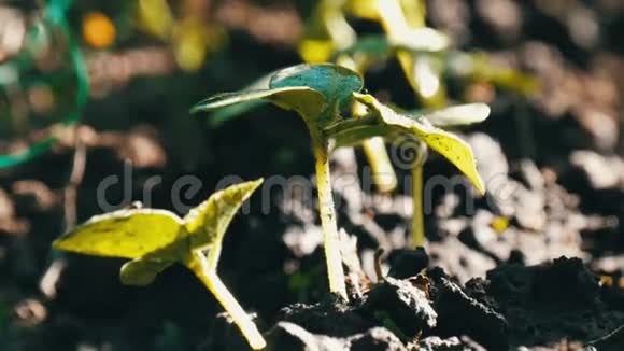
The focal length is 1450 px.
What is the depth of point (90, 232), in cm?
34.7
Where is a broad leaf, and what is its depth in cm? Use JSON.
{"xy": [273, 95], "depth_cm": 36.2}
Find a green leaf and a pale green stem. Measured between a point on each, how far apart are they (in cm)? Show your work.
Green leaf: at (298, 92), depth ~ 36.0 cm
Pale green stem: at (328, 218), depth ~ 38.2 cm
Gap across the image ~ 3.3 cm
Depth gap = 38.2 - 36.0 = 2.2 cm
Total distance = sqrt(gap across the image**2 + depth gap**2) = sqrt(3.3**2 + 2.2**2) = 4.0 cm
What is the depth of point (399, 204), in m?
0.51
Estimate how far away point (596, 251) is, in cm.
48.2
